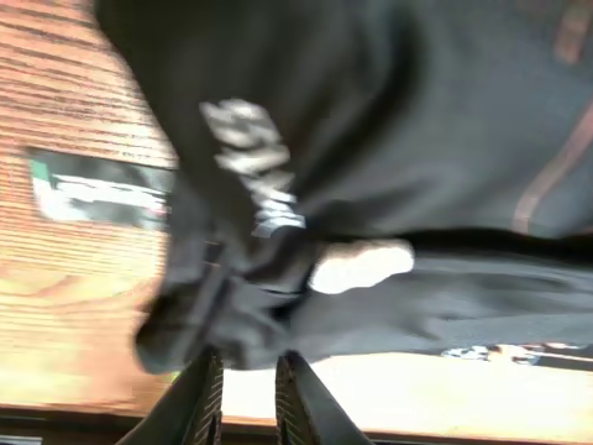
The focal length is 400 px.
**Question:** Determine whether the gripper is lined up with the dark label @ x=96, y=189 to a tolerance of 1 in. (Y/N)
**Answer:** N

**Question:** Which way is the black shirt @ x=412, y=99 from the fingertips, left or right, and how far? Tell me briefly.
**Answer:** Should be 1.7 in to the right.

**Question:** how far forward along the gripper's pointing direction is the dark label @ x=96, y=189 relative to the finger tips
Tell me briefly.
**Answer:** 2.1 in.

**Question:** Along the approach axis, how far is the black shirt @ x=412, y=99 ahead of the jaws? Tell me briefly.
**Answer:** Approximately 1.4 in.

